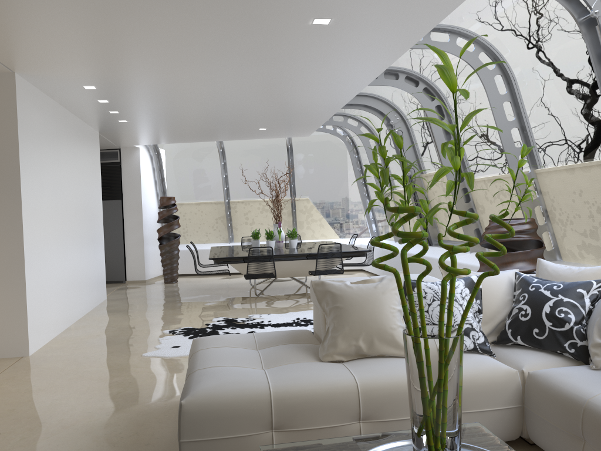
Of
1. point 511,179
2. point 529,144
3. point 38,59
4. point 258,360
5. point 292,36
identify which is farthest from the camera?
point 511,179

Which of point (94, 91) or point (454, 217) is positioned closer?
point (94, 91)

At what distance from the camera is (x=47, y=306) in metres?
5.97

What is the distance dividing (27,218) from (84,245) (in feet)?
7.61

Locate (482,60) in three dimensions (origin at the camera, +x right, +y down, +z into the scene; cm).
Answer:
(203, -184, 581)

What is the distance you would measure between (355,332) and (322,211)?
30.0 feet

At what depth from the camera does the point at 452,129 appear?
1.59 metres

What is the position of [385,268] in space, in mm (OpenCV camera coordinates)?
(295, 148, 1813)

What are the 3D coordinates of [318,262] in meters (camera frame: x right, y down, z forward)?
(0.27, 0.54, 7.56)

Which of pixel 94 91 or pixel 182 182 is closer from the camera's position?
pixel 94 91

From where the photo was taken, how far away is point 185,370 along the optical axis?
182 inches

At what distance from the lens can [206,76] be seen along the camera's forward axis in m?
5.69

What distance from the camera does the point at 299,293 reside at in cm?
889

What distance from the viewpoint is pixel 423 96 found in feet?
23.1

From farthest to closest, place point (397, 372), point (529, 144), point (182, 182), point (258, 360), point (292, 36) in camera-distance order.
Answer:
1. point (182, 182)
2. point (529, 144)
3. point (292, 36)
4. point (258, 360)
5. point (397, 372)

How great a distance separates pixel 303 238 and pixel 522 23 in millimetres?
8023

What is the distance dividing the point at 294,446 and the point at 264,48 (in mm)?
3737

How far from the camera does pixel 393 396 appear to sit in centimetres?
273

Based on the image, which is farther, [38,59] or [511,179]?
[511,179]

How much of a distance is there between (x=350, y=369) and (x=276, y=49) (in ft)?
10.4

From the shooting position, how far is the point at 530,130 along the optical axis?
18.2 ft

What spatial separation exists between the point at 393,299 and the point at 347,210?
29.5 ft

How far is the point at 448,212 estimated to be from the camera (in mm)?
8030
